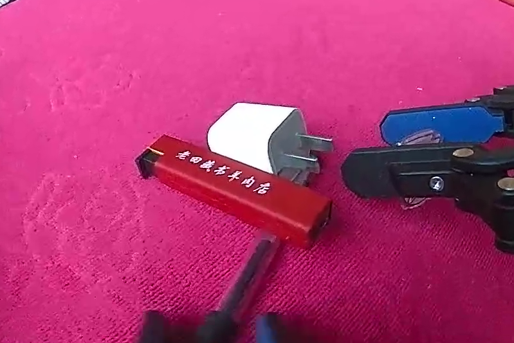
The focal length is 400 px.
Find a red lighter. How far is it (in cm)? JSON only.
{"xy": [280, 206], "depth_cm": 12.9}
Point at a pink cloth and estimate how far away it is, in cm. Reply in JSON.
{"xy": [41, 247], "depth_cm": 14.8}
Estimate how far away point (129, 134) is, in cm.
18.3
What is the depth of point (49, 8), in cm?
28.5
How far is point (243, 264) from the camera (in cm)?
14.1
